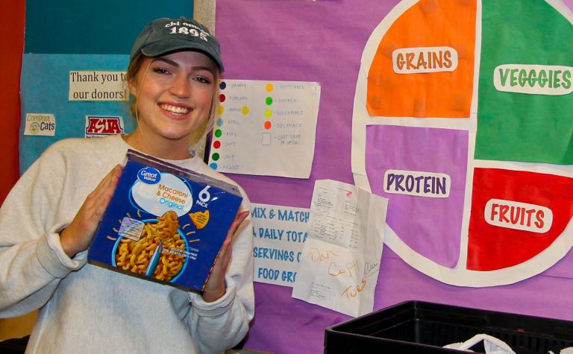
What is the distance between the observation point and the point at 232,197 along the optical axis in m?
1.16

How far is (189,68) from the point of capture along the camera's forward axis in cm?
133

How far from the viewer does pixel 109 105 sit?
1935mm

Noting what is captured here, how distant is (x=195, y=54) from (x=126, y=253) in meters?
0.45

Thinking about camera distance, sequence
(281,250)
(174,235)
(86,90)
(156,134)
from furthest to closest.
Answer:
(86,90) > (281,250) > (156,134) > (174,235)

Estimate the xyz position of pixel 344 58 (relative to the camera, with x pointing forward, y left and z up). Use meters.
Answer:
(1.55, -0.14, 0.29)

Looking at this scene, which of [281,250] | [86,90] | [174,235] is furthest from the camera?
[86,90]

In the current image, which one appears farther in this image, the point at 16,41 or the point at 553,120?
the point at 16,41

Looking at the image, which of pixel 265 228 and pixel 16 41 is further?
pixel 16 41

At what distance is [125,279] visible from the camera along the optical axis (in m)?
1.25

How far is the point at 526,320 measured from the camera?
1.25 meters

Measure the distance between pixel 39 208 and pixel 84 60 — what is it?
0.84 metres

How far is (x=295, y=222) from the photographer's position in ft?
5.27

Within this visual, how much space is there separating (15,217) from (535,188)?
1.07 meters

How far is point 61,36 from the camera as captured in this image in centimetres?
201

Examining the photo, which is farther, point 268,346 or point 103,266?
point 268,346

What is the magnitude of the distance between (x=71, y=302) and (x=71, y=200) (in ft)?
0.66

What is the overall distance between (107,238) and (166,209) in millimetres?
116

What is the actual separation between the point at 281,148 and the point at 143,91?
44 centimetres

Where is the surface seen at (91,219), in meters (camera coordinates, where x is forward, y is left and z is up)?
(1.14, 0.35, -0.08)

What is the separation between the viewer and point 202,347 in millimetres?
1411

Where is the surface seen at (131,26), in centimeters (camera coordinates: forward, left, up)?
(189, 47, 45)

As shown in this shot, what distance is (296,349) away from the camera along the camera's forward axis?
160 cm
